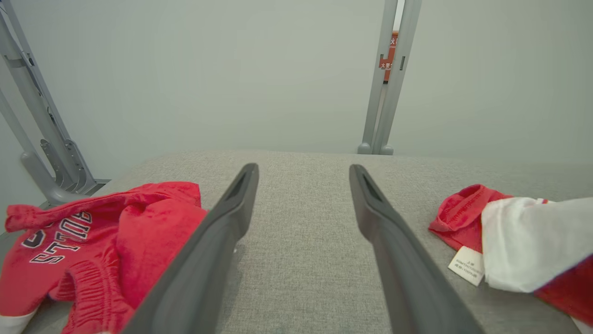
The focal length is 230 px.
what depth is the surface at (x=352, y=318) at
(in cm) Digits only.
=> 17.1
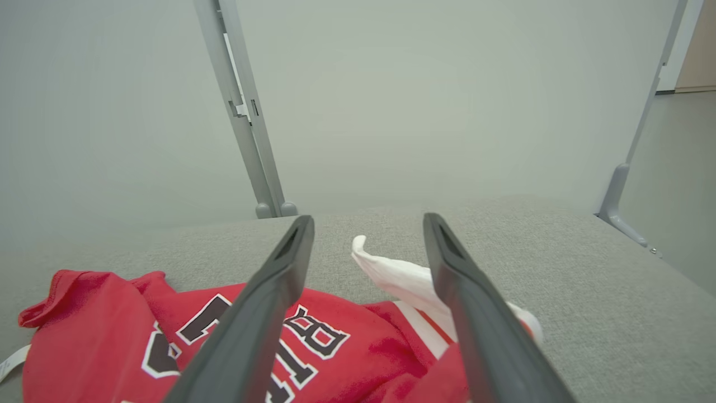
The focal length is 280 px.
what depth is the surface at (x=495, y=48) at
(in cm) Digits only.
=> 57.4
